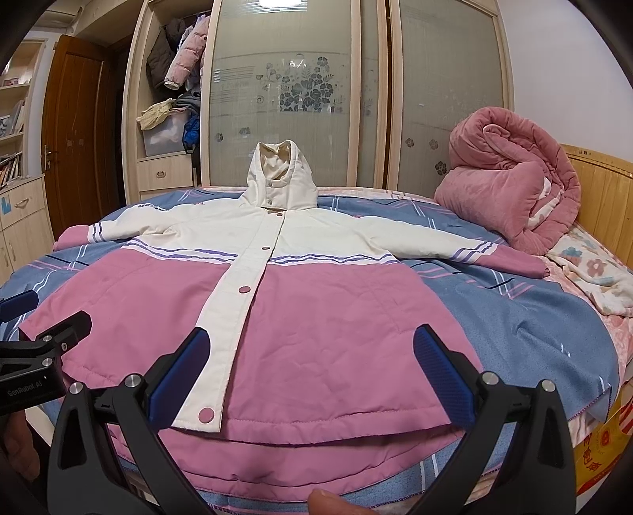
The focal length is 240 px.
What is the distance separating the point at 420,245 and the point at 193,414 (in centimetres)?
44.3

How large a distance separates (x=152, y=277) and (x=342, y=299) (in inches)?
10.41

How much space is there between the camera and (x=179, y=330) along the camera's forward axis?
22.0 centimetres

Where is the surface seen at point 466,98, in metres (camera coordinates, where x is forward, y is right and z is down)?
(0.964, 0.880, -0.918)

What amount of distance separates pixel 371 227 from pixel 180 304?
41.7 cm

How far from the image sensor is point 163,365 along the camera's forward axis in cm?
7.2

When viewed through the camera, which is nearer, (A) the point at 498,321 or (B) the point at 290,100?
(A) the point at 498,321

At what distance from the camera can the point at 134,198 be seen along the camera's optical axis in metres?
1.231

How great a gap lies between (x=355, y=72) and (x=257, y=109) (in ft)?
1.762

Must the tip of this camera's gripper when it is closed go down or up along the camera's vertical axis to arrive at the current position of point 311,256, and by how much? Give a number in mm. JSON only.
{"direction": "up", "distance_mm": 39}

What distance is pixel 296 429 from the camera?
15.1 centimetres

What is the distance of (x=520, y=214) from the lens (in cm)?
55.1

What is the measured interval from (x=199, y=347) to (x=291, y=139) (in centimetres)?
121.1

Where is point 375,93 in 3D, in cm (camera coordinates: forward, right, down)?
(102.7, 32.1, -85.5)

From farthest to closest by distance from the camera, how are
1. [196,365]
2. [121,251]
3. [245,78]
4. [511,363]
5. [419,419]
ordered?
1. [245,78]
2. [121,251]
3. [511,363]
4. [419,419]
5. [196,365]

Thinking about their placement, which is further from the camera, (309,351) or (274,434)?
(309,351)

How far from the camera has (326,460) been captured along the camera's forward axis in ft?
0.439

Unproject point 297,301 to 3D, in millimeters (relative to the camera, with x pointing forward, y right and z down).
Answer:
(276, -18, 49)

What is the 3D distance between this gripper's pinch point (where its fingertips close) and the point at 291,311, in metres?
0.135

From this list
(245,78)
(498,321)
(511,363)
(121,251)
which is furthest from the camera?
(245,78)

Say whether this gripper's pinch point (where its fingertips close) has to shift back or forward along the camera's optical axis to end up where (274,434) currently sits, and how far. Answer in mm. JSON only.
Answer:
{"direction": "forward", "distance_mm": 19}

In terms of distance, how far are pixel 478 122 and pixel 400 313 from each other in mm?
855

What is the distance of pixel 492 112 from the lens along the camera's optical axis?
59.9 centimetres

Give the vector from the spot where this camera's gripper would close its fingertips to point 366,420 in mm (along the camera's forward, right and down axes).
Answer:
(18, 38, 82)

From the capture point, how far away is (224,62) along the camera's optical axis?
0.911 metres

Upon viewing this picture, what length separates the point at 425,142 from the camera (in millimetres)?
1106

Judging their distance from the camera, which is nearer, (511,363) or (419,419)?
(419,419)
